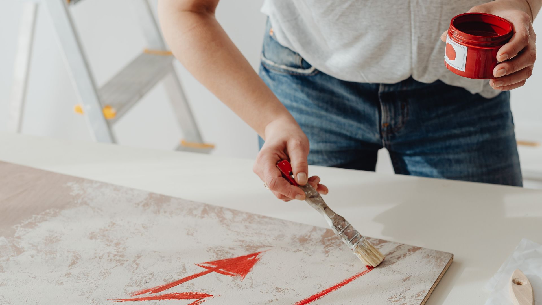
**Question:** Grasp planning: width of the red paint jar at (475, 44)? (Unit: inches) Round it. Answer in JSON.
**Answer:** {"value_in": 3}

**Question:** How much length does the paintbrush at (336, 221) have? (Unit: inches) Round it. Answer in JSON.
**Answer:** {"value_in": 7}

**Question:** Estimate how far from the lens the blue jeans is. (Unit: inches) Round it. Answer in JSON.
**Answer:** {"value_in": 45}

